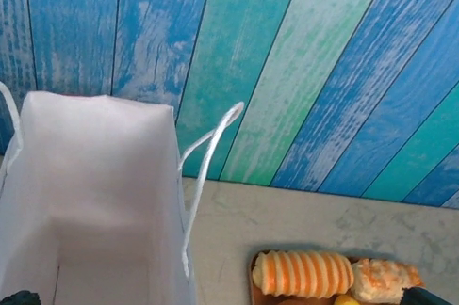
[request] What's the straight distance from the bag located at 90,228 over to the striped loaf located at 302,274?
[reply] 28 cm
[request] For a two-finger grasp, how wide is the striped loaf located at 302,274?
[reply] 6 cm
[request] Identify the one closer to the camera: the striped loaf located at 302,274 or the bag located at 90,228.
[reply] the bag
